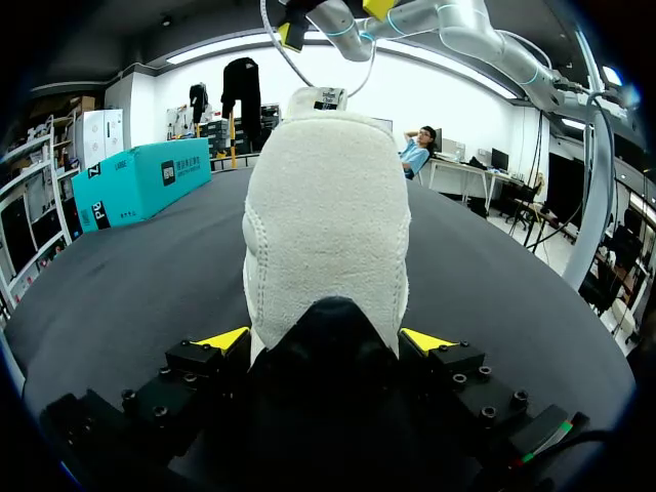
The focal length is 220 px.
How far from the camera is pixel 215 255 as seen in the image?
0.705 ft

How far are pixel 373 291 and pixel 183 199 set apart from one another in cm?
53.4

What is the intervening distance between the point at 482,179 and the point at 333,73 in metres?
3.259

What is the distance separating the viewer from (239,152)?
2435mm

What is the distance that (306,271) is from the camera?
3.02 inches

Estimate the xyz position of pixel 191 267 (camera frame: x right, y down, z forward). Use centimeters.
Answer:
(-14.1, 1.7, 19.4)

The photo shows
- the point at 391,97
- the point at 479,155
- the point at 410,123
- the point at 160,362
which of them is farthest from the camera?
the point at 479,155

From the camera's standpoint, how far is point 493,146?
298.2 centimetres

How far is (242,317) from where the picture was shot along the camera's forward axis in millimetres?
142

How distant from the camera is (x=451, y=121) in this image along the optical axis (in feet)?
9.119

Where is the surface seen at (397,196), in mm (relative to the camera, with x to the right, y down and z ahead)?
(27, -21, 77)

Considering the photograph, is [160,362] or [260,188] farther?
[160,362]

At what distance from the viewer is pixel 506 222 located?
8.968 ft

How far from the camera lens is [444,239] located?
0.856 ft

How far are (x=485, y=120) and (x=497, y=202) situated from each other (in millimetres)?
1701

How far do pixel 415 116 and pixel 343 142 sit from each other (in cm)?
366.8

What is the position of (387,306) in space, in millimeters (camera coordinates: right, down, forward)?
(24, 22, 80)

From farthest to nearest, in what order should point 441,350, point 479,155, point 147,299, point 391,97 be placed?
point 479,155, point 391,97, point 147,299, point 441,350

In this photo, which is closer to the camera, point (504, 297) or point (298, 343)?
point (298, 343)

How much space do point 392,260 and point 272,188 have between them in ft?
0.169

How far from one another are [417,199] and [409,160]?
1.830 meters

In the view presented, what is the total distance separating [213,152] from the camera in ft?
7.711

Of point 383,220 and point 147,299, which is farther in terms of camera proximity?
point 147,299
